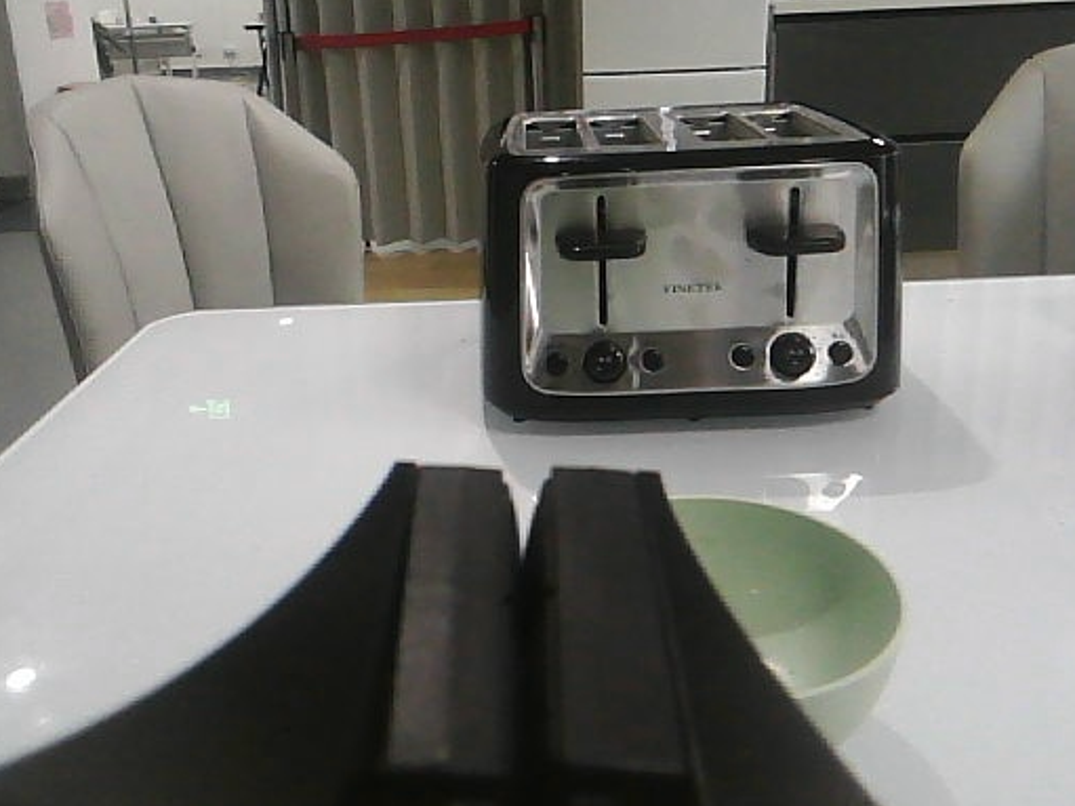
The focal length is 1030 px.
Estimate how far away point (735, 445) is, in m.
0.626
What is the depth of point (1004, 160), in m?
1.631
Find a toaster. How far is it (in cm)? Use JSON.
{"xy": [693, 266], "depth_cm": 62.7}
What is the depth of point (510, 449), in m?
0.637
